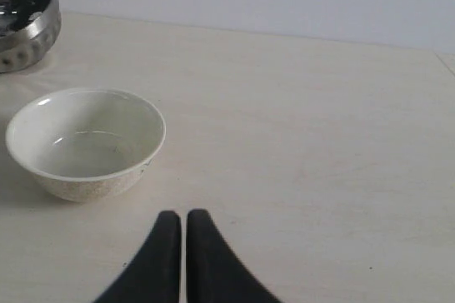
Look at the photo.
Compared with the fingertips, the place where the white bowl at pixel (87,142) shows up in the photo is higher.
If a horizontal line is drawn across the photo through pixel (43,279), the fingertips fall above it.
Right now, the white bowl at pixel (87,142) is 29.6 cm from the gripper tips.
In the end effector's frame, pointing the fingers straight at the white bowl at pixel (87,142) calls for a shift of 9.4 cm to the left and 7.9 cm down.
